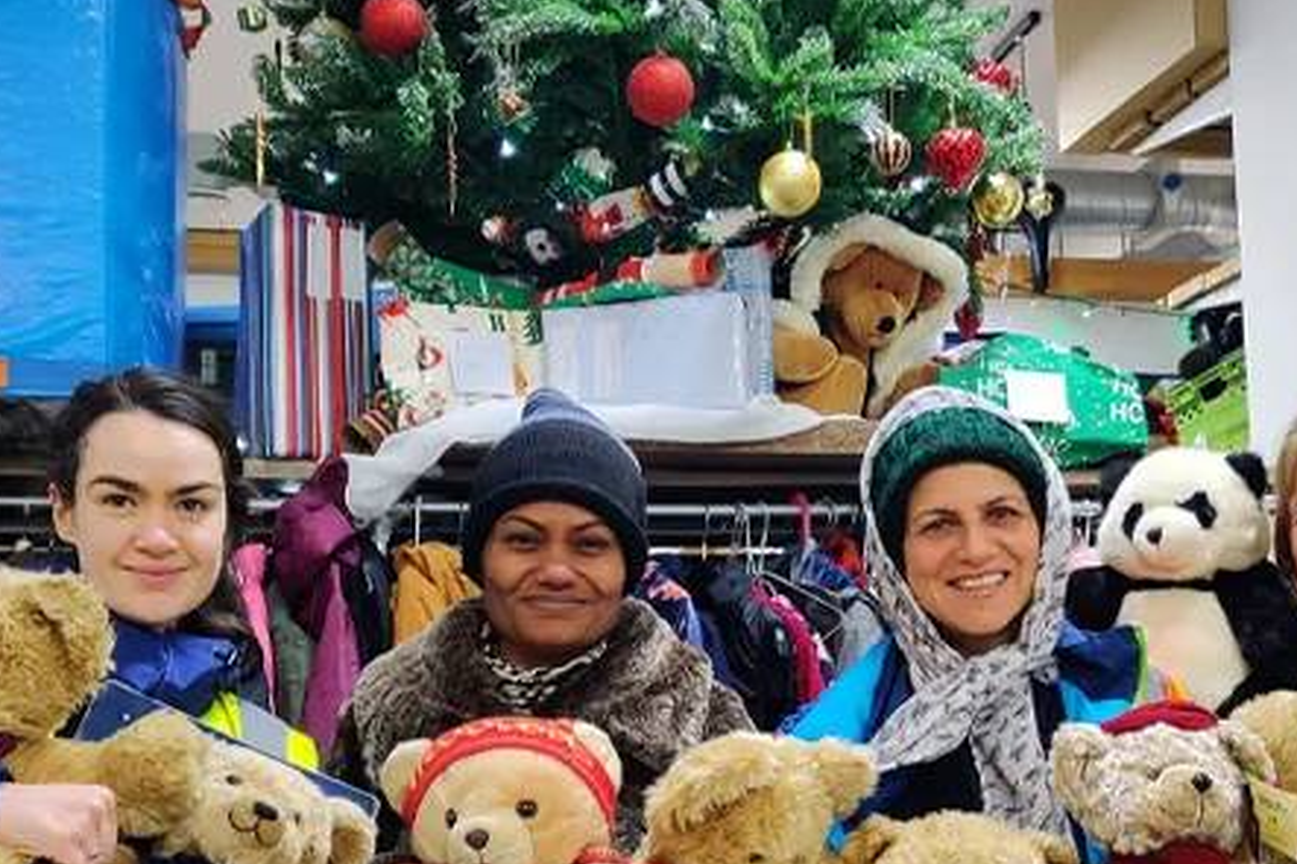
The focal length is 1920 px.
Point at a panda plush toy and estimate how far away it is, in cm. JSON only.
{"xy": [1198, 575], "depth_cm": 200.3}
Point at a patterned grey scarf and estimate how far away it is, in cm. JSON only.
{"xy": [973, 680], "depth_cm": 167.3}
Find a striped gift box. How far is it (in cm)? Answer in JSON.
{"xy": [303, 332], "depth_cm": 247.7}
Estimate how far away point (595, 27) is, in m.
2.401
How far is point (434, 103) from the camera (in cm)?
245.4
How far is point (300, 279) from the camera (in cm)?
248.5
